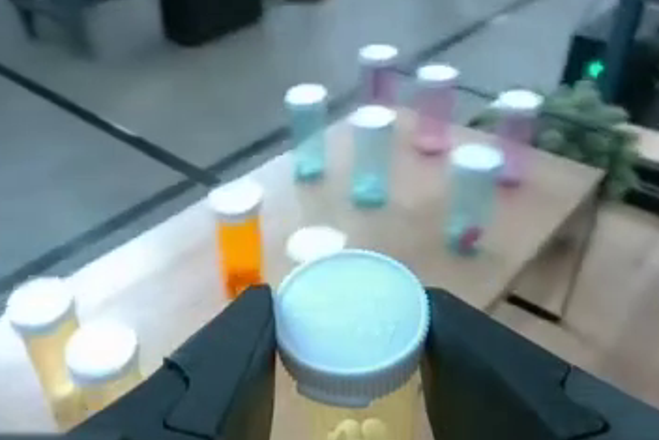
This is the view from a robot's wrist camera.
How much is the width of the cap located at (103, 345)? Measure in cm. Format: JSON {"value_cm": 2.6}
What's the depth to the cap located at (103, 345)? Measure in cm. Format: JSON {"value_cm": 22.3}
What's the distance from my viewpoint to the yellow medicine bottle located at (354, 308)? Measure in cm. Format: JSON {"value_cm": 10.0}
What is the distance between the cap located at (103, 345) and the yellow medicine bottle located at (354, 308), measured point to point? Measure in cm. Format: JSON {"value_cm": 15.1}
